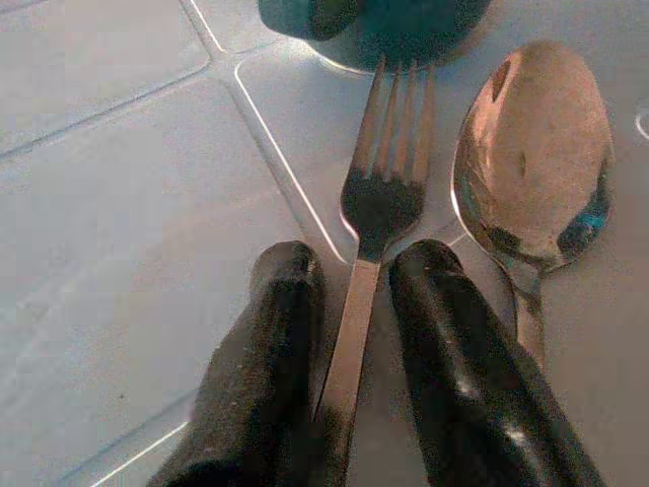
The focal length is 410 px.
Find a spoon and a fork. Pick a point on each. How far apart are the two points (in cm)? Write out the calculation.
Spoon: at (532, 152), depth ≈ 10.3 cm
Fork: at (380, 194), depth ≈ 11.6 cm
Difference in the image plane ≈ 3.8 cm
Depth difference = 11.6 − 10.3 = 1.3 cm
Straight-line distance = √(difference in the image plane² + depth difference²) = √(3.8² + 1.3²) = 4.0 cm
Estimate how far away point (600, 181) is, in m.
0.106
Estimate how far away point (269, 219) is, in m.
0.112
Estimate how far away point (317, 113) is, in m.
0.133
